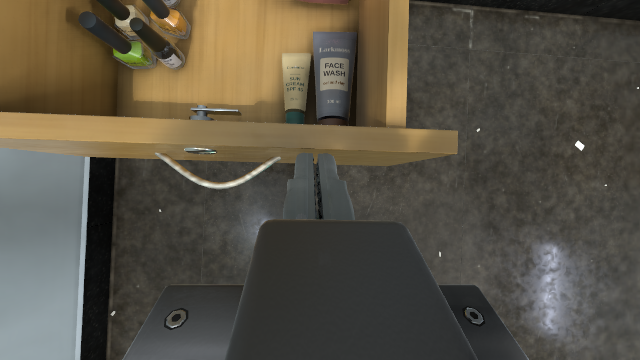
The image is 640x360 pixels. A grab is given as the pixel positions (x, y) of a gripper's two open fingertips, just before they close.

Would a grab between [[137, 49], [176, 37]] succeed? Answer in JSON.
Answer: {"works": true}

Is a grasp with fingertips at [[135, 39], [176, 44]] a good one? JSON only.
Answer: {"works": true}

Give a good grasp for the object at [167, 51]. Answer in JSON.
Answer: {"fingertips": [[144, 56], [170, 31]]}

